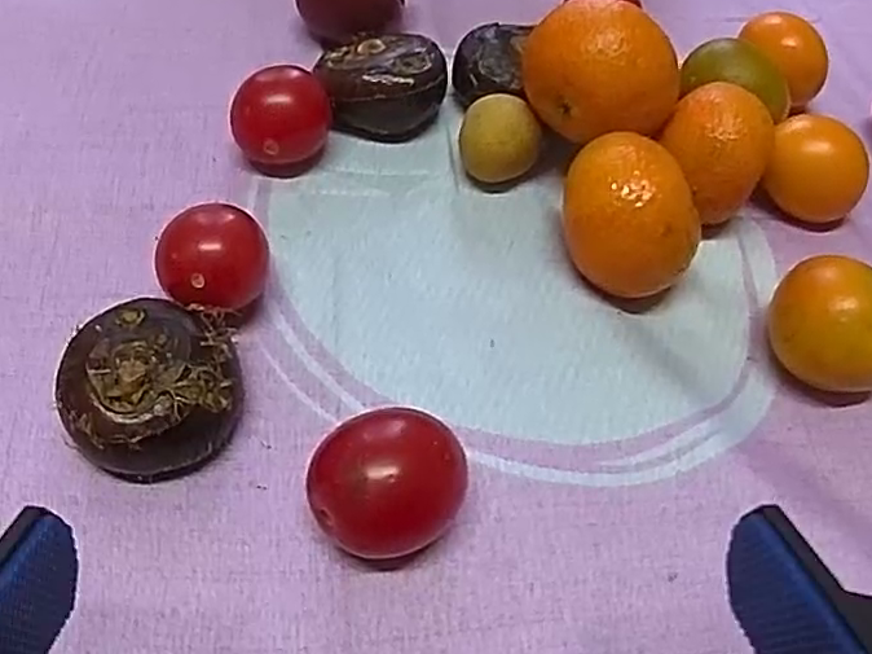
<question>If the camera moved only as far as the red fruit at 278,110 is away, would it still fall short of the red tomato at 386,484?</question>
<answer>no</answer>
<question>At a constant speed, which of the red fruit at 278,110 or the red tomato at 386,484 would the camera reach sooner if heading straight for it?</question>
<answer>the red tomato</answer>
